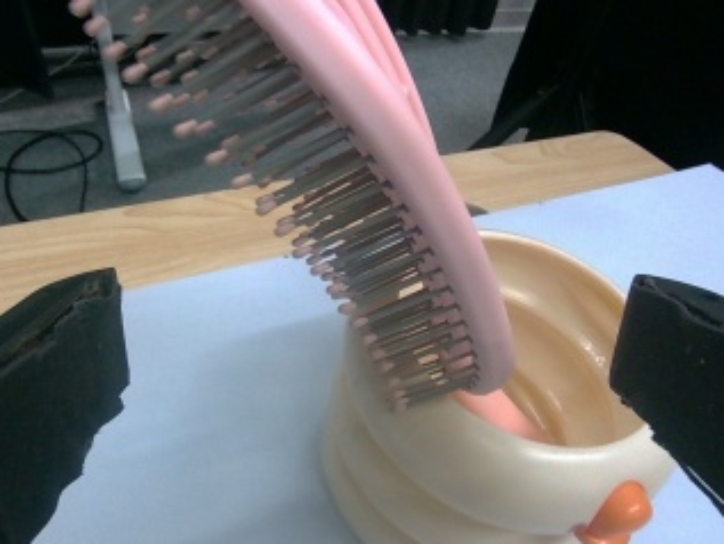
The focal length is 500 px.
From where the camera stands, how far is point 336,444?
7.04 inches

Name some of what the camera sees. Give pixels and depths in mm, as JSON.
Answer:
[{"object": "cup", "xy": [476, 467], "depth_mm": 123}, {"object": "brush", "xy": [375, 193], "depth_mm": 74}]

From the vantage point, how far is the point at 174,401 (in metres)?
0.22

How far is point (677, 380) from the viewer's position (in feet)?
0.26

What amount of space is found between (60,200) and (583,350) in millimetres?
1312

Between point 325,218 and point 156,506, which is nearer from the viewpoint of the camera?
point 325,218

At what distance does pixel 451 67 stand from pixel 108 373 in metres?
2.20

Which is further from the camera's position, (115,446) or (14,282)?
(14,282)

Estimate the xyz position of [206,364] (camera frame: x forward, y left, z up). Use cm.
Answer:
(23.3, 7.5, -4.5)

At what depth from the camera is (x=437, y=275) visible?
81 millimetres

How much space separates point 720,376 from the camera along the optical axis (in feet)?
0.24

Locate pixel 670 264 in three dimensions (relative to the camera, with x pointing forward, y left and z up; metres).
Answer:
(0.347, -0.205, 0.005)

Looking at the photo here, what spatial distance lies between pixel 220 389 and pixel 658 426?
0.18 meters

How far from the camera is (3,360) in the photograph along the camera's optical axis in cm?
5.8

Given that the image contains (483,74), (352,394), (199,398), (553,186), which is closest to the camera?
(352,394)

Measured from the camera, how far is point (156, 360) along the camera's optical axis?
0.754 ft

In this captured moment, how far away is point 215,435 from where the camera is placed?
21.0 cm

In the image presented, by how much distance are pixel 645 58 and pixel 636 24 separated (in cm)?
7.8
